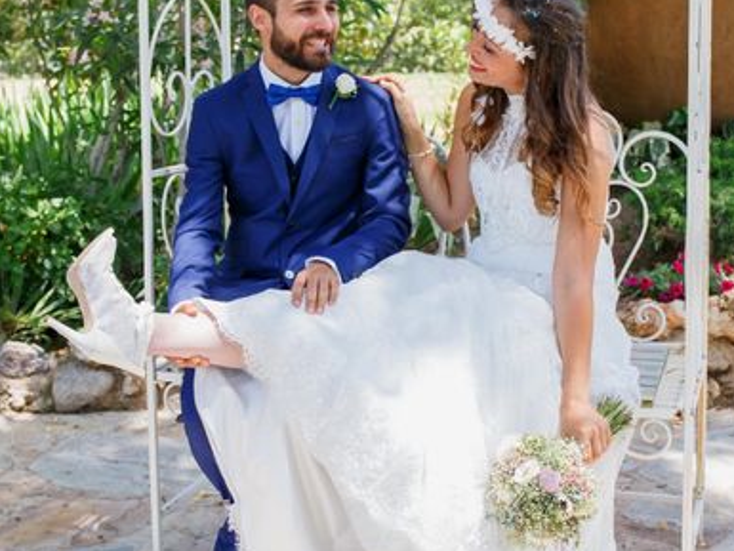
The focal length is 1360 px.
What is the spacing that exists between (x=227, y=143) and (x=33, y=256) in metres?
1.89

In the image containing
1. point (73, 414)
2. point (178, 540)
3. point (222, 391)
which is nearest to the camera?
point (222, 391)

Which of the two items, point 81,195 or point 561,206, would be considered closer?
point 561,206

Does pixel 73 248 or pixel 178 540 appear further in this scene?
pixel 73 248

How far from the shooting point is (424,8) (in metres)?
13.1

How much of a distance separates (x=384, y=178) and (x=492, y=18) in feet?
1.64

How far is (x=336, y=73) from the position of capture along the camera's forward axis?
3394mm

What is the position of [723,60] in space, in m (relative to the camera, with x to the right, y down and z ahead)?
(1.57, -0.95, 6.04)

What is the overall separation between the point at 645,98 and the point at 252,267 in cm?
337

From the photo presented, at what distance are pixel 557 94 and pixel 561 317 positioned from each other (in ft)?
1.68

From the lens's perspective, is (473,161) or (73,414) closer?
(473,161)

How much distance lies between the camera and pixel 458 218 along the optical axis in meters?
3.42

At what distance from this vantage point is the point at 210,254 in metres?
3.30

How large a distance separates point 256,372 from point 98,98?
3.19 meters

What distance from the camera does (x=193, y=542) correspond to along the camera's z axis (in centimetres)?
357

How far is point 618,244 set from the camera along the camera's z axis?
538cm

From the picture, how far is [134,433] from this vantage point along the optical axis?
4509mm

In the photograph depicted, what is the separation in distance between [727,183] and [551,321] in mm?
2490

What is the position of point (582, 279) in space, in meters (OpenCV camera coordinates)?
(0.47, 0.01, 2.96)

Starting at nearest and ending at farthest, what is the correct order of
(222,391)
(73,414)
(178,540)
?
(222,391)
(178,540)
(73,414)

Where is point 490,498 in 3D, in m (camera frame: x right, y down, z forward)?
(0.25, 0.45, 2.77)

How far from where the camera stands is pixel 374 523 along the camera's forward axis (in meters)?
2.79

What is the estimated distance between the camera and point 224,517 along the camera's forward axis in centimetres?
372
